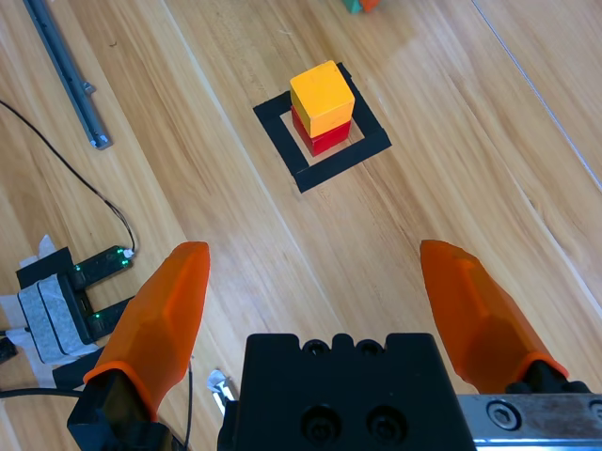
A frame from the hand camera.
Input: Would the yellow block located at 323,98 be too wide for fingers opened to 6 cm?
Output: No.
Input: Hey, how would you shift the red cube located at 318,145 so it ends up where the yellow block located at 323,98 is? Use the camera's left/right, up/down and forward/back. (in centimetres) Use signs: + is left and down and forward.
Output: [-0.1, -2.6, -4.9]
